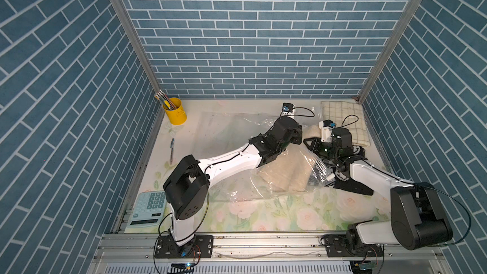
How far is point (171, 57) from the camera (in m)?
1.05
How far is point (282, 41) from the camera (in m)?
0.99
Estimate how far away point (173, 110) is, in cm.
104.9
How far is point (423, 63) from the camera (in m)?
0.81
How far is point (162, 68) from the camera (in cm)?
110.4
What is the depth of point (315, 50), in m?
1.02
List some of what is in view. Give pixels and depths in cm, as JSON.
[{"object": "yellow pen cup", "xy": [177, 116], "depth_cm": 105.4}]
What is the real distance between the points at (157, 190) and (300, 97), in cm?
90.8
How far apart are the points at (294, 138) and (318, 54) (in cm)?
52.3
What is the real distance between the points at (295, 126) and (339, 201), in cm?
46.1
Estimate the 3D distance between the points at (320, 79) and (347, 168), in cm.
62.8
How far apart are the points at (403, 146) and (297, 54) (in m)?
0.64
